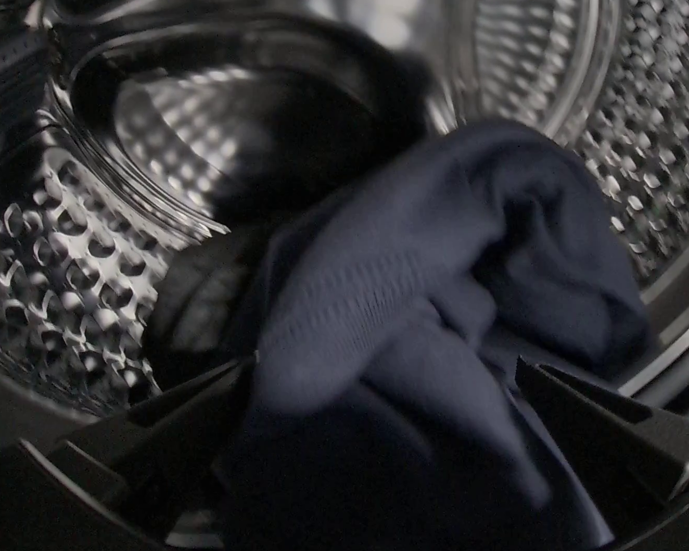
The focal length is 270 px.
Camera distance of pixel x=484, y=85 in centimetres? Roughly is fine. 17 cm
Under 6 cm from the camera, pixel x=400, y=71? no
For this image, determine the depth of pixel x=411, y=63. Answer in centimetres. Roughly is fine. 14 cm
From where this photo was taken, how far away is pixel x=221, y=55 in centimetres? Roughly is fine. 13 cm
